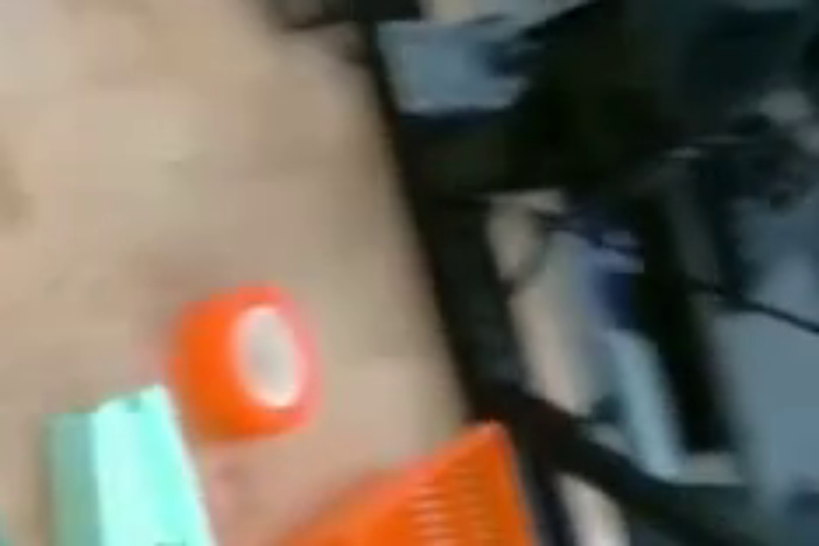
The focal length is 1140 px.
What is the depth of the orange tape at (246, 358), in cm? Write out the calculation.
True size ≈ 5.9 cm
Edge pixels: (245, 288), (245, 435)
Size in the image = 435 - 288 = 147 px
Distance = focal length * true size / size in the image = 1140 * 5.9 / 147 = 45.8 cm
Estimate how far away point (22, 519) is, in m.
0.375
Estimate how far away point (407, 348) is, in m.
0.601
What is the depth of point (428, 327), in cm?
62.3
